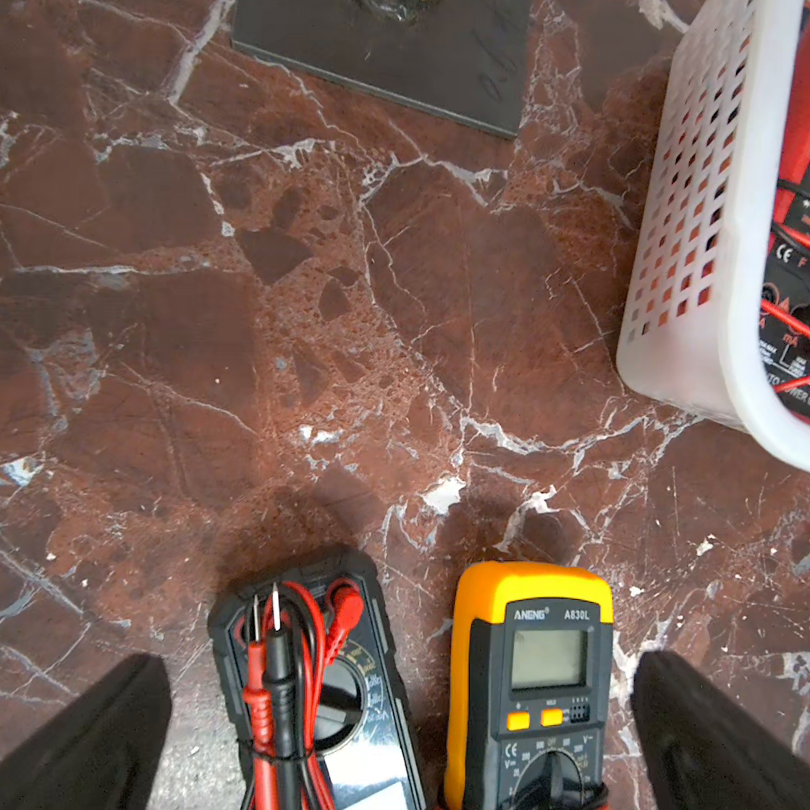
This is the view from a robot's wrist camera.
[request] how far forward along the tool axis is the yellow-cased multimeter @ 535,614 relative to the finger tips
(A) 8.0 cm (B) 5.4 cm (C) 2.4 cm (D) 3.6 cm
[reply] (A)
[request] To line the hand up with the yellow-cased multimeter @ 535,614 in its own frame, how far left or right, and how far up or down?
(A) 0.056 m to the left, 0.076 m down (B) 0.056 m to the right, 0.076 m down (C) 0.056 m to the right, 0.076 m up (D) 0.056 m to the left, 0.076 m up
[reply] (B)
